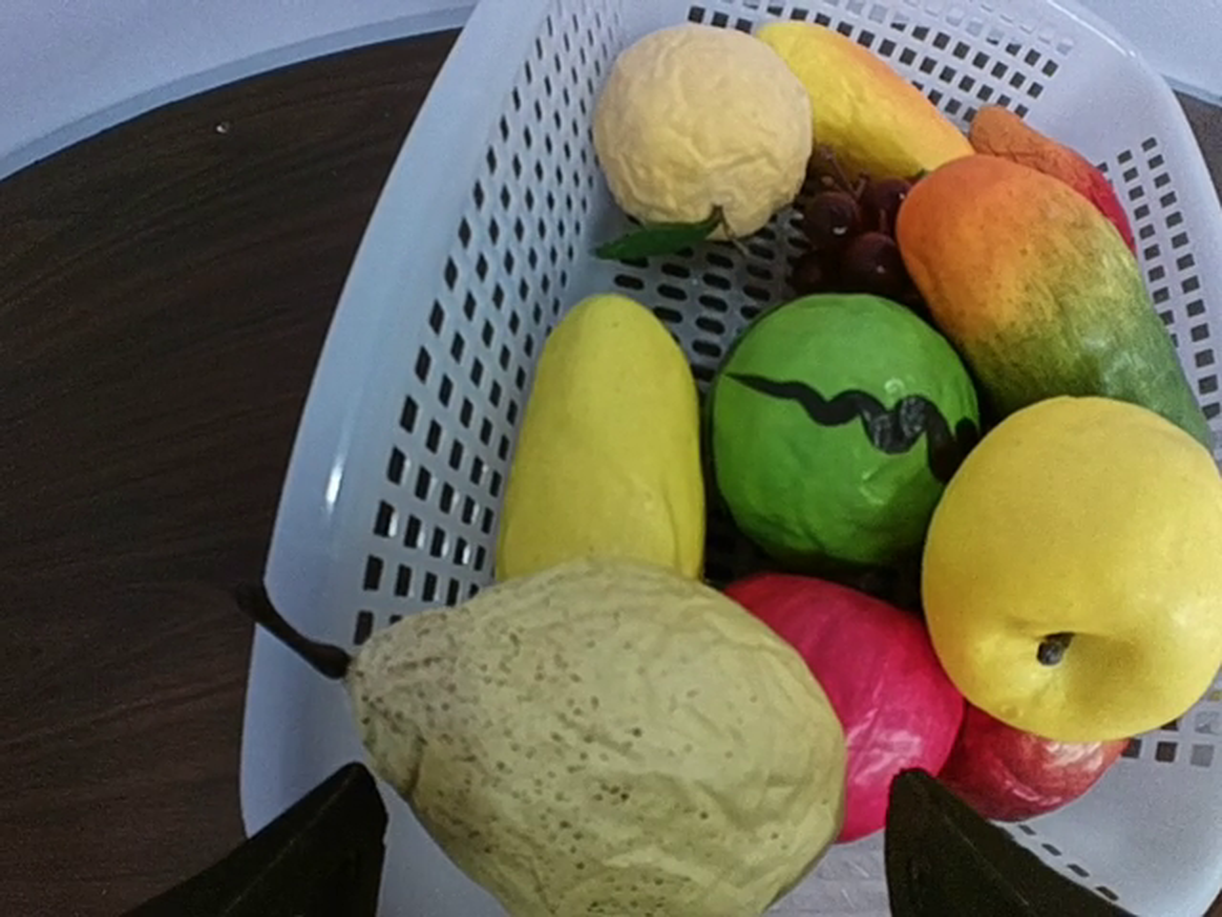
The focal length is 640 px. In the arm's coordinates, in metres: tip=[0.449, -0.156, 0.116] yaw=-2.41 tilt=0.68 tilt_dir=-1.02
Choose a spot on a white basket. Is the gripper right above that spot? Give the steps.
White basket: at (493, 211)
Where the gripper would land: (634, 812)
Error right in the image ≈ -0.030 m
Error up in the image ≈ 0.125 m
Image right, in the arm's axes = (cos(yaw), sin(yaw)) = (cos(-2.41), sin(-2.41)) = (-0.744, -0.668)
Image up, in the arm's axes = (-sin(yaw), cos(yaw)) = (0.668, -0.744)
Move = error right × image right + error up × image up = -0.030 × (-0.744, -0.668) + 0.125 × (0.668, -0.744) = (0.106, -0.073) m
New position = tip + move = (0.449, -0.156) + (0.106, -0.073) = (0.555, -0.229) m
Distance to move = √(0.106² + (-0.073)²) = 0.129 m
Lined up (within 0.02 m)? 0.129 ≥ 0.02, so no
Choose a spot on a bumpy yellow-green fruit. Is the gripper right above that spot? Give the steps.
Bumpy yellow-green fruit: at (701, 115)
Where the gripper would land: (634, 812)
Error right in the image ≈ 0.024 m
Error up in the image ≈ 0.172 m
Image right, in the arm's axes = (cos(yaw), sin(yaw)) = (cos(-2.41), sin(-2.41)) = (-0.744, -0.668)
Image up, in the arm's axes = (-sin(yaw), cos(yaw)) = (0.668, -0.744)
Move = error right × image right + error up × image up = 0.024 × (-0.744, -0.668) + 0.172 × (0.668, -0.744) = (0.097, -0.144) m
New position = tip + move = (0.449, -0.156) + (0.097, -0.144) = (0.546, -0.300) m
Distance to move = √(0.097² + (-0.144)²) = 0.174 m
Lined up (within 0.02 m)? 0.174 ≥ 0.02, so no
